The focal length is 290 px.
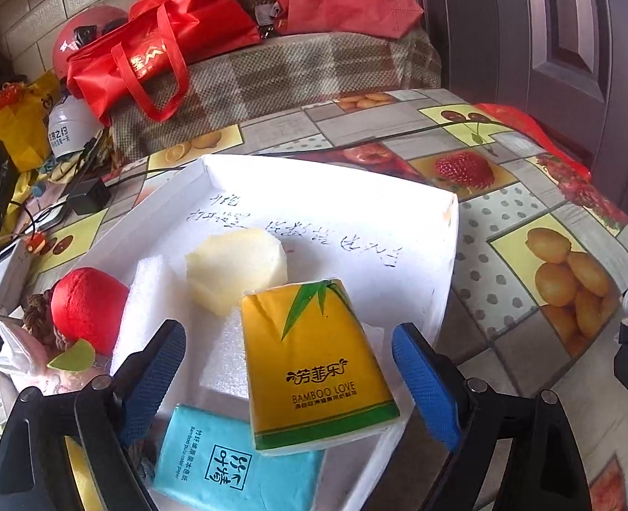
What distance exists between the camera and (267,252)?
0.597ft

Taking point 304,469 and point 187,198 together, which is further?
point 187,198

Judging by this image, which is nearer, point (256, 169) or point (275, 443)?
point (275, 443)

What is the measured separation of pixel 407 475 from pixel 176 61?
22.70 inches

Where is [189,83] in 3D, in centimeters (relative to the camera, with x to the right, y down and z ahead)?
(-23.0, -32.9, 44.0)

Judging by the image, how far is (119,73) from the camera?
1.180 feet

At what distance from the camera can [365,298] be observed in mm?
176

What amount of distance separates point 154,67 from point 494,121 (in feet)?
1.864

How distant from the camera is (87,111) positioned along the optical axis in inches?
18.34

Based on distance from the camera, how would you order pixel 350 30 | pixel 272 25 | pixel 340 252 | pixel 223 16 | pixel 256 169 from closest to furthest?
pixel 340 252 < pixel 256 169 < pixel 223 16 < pixel 350 30 < pixel 272 25

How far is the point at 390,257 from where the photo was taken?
197 millimetres

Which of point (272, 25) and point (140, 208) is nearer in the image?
point (140, 208)

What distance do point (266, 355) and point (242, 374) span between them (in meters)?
0.038

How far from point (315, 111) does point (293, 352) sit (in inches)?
15.81

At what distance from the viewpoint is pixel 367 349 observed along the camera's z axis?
0.107 m

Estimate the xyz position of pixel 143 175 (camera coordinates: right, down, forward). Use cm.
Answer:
(-24.9, -11.8, 35.8)

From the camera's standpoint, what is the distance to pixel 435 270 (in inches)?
7.22

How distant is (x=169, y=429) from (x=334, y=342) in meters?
0.087

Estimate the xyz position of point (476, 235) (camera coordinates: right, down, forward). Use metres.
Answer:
(0.132, -0.015, 0.205)

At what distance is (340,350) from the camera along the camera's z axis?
0.104 m

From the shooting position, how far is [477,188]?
9.47 inches

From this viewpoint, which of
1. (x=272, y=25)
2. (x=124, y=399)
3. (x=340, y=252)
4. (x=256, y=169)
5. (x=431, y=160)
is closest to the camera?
(x=124, y=399)

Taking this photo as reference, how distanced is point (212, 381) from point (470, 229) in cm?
21.3
